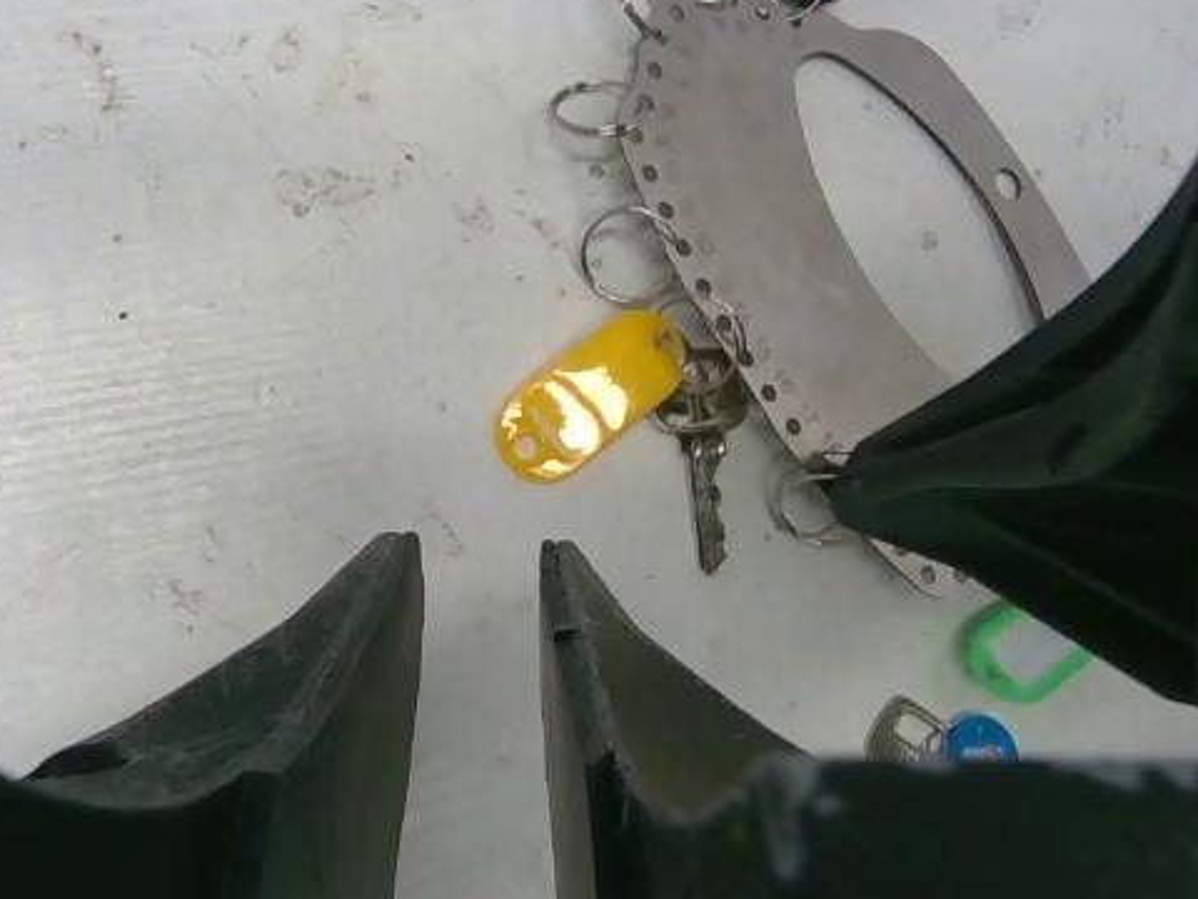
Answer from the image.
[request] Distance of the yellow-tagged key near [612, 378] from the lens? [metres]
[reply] About 0.248 metres
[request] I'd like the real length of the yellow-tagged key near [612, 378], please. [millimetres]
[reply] About 51 millimetres
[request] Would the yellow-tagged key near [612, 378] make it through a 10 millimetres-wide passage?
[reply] No
